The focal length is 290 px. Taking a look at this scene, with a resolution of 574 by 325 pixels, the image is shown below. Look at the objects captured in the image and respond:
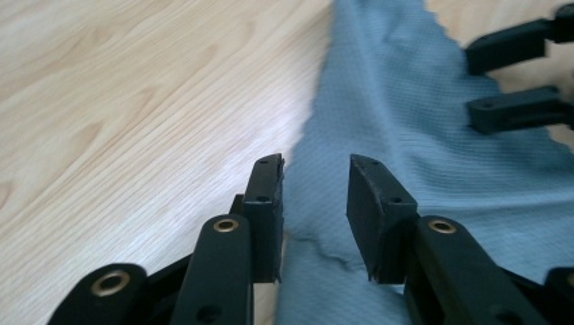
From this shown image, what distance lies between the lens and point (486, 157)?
0.545ft

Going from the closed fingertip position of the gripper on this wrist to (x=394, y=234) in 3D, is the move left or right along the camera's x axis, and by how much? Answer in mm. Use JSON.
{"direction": "right", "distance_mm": 18}

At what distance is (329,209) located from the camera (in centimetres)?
13.3

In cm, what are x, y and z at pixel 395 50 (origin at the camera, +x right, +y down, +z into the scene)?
(7.3, -7.6, 19.7)

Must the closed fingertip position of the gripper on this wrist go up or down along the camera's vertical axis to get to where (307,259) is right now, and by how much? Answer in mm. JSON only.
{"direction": "down", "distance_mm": 34}

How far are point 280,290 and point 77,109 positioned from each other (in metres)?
0.152

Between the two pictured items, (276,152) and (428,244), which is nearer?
(428,244)

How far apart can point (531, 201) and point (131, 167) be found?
208 millimetres

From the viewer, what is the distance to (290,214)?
0.136 metres

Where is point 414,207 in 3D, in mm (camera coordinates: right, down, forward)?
(32, 11, 73)

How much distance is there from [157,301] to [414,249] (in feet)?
0.196

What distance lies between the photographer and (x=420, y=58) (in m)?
0.196

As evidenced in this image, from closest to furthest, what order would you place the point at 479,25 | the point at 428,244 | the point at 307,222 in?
the point at 428,244 < the point at 307,222 < the point at 479,25

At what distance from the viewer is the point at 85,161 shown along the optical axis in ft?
0.509

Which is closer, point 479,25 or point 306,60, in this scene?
point 306,60

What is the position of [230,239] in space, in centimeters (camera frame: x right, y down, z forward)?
(-1.3, 1.7, 6.6)

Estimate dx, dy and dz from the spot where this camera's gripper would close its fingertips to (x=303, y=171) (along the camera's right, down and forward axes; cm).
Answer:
(-0.1, -0.3, 3.6)

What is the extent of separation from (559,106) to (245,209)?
16.4 cm

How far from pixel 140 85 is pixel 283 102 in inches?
3.44

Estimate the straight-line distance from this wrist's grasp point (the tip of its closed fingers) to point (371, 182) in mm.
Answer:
33

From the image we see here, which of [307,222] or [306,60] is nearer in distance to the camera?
[307,222]

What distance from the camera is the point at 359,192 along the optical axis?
90 millimetres

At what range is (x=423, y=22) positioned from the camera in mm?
210

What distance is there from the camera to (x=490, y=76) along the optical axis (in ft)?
0.633

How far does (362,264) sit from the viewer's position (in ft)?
0.401

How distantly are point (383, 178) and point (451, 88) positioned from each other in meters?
0.137

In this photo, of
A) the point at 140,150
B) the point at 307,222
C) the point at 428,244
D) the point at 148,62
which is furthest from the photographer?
the point at 148,62
